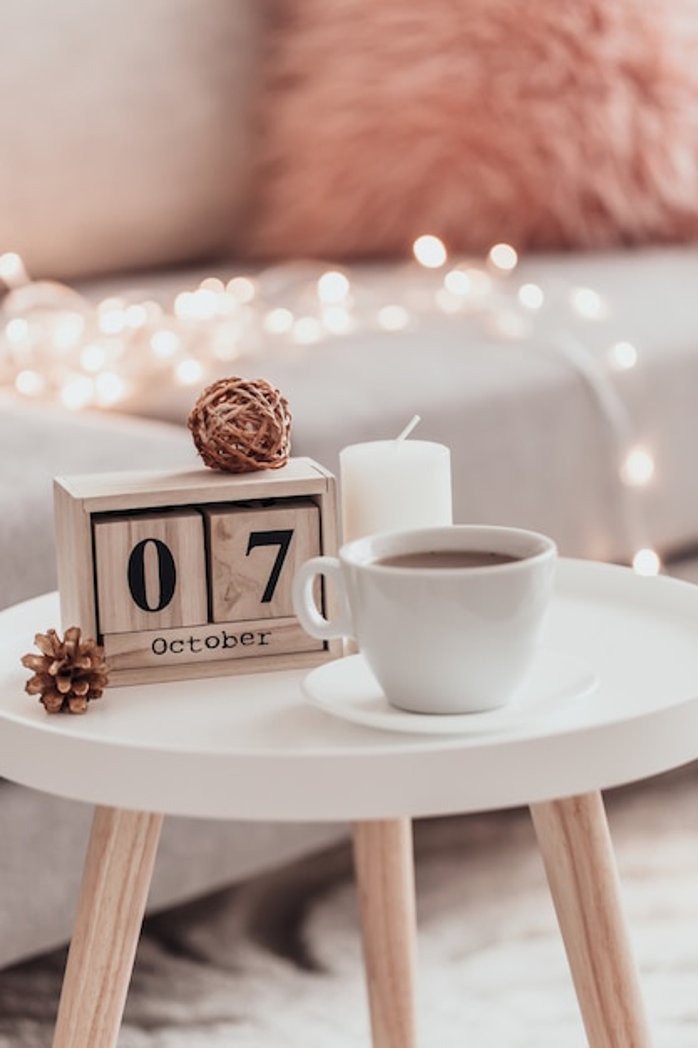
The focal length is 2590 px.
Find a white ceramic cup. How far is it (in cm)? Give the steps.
Pixel: (437, 611)
Opposite edges: (293, 601), (544, 618)
Size in pixels = sqrt((544 - 293)^2 + (618 - 601)^2) = 252 px
Physical size: about 12.7 cm
Distance from the camera = focal length * physical size / size in pixels = 2590 * 12.7 / 252 = 130.5 cm
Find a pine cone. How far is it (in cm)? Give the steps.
Pixel: (66, 672)
Opposite edges: (51, 630), (81, 712)
Size in pixels = sqrt((81 - 51)^2 + (712 - 630)^2) = 87 px
Physical size: about 4.6 cm
Distance from the camera = focal length * physical size / size in pixels = 2590 * 4.6 / 87 = 136.9 cm
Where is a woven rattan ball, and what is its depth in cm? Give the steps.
Pixel: (241, 426)
Opposite edges: (191, 409), (290, 441)
Size in pixels = sqrt((290 - 191)^2 + (441 - 409)^2) = 104 px
Physical size: about 5.8 cm
Distance from the camera = focal length * physical size / size in pixels = 2590 * 5.8 / 104 = 144.4 cm
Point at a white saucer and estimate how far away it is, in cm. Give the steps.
Pixel: (379, 714)
Opposite edges: (312, 700), (596, 687)
Size in pixels = sqrt((596 - 312)^2 + (700 - 687)^2) = 284 px
Physical size: about 14.8 cm
Distance from the camera = focal length * physical size / size in pixels = 2590 * 14.8 / 284 = 135.0 cm
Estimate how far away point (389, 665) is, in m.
1.32
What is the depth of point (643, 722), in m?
1.29
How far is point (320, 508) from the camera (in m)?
1.43
